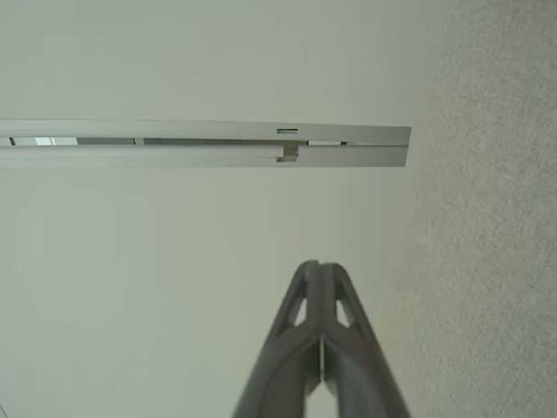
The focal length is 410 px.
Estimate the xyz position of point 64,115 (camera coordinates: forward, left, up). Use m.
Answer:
(0.711, 0.352, 0.153)

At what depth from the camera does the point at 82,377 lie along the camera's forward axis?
0.928 m

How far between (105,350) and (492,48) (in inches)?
36.26

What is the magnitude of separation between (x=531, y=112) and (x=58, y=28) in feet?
2.234

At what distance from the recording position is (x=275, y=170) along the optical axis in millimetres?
733

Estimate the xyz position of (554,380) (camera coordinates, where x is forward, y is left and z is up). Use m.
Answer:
(0.170, -0.126, -0.078)

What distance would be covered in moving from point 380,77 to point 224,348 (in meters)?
0.645

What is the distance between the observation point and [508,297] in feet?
0.680

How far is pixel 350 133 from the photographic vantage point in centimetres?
71.7

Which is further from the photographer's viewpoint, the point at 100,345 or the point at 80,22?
the point at 100,345

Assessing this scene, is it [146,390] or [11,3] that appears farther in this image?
[146,390]

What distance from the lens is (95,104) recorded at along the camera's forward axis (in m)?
0.703

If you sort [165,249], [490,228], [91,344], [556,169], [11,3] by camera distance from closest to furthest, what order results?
[556,169]
[490,228]
[11,3]
[165,249]
[91,344]

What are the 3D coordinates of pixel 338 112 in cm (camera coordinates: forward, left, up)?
(70.6, -10.6, 16.3)

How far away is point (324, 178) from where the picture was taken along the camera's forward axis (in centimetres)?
74.1

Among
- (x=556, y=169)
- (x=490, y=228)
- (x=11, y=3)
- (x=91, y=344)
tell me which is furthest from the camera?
(x=91, y=344)

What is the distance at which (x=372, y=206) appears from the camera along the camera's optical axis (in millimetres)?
766

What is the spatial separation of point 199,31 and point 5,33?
0.292 m

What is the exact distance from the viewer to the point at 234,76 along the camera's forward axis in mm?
681

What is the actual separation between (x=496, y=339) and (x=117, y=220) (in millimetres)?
682

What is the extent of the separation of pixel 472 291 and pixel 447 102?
0.141m

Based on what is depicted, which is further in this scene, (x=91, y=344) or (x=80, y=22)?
(x=91, y=344)

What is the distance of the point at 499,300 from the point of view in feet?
0.706
